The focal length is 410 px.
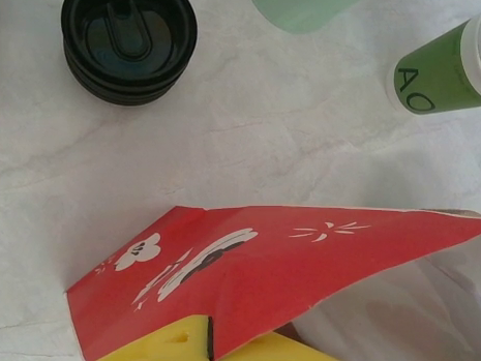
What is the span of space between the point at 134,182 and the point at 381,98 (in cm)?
27.7

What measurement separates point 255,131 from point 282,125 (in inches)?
1.21

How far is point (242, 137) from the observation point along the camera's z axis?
0.36 meters

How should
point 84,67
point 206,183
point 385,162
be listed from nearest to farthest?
point 84,67, point 206,183, point 385,162

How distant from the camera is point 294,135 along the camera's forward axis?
0.39 m

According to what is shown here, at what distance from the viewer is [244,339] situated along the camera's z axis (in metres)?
0.07

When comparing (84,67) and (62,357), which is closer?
(84,67)

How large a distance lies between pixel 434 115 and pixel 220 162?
0.27m

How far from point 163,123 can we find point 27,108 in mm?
104

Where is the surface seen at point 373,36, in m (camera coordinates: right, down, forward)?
(0.140, -0.152, 0.442)

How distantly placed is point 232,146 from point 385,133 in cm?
18.0

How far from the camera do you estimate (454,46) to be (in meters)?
0.36

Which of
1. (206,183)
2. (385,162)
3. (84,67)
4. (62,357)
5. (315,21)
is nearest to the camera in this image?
(84,67)

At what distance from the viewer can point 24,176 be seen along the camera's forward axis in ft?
0.93

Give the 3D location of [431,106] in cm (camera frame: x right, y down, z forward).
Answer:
(18.7, -7.3, 41.2)

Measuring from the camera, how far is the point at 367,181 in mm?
424

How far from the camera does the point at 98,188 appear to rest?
0.31 meters

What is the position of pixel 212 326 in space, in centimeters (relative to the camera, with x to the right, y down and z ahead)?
(-0.6, 3.0, 8.2)

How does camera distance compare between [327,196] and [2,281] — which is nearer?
[2,281]

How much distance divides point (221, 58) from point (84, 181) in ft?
0.53

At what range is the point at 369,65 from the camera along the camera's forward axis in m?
0.44

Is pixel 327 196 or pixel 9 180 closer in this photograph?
pixel 9 180

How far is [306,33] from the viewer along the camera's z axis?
403 mm
